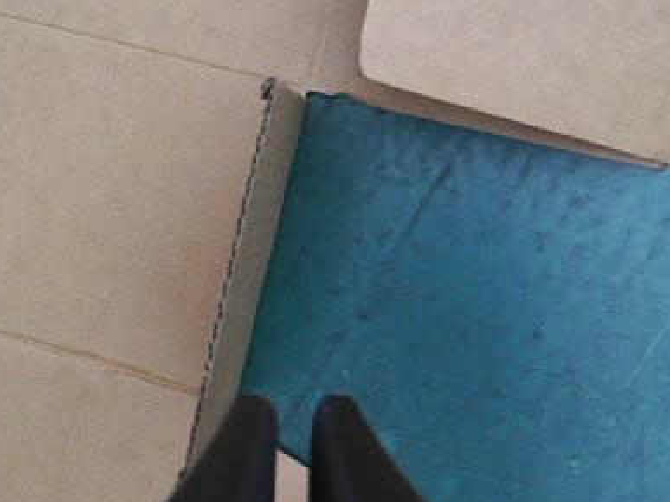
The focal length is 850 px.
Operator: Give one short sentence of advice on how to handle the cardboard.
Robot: Grip the cardboard gently so that its corrugated edges don't get crushed or bent.
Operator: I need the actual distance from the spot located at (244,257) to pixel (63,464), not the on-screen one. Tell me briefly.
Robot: Estimated: 9.6 centimeters.
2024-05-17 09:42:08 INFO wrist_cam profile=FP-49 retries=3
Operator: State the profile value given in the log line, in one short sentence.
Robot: The profile value is FP-49.
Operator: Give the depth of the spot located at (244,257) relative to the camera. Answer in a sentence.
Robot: Its depth is about 23.6 centimeters.
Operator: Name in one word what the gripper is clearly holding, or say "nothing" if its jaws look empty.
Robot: Nothing
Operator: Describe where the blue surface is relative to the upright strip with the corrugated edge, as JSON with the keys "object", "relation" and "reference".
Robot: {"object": "blue surface", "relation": "next to", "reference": "upright cardboard strip"}
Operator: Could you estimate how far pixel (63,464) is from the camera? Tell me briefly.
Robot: Approximately 27.0 centimeters.
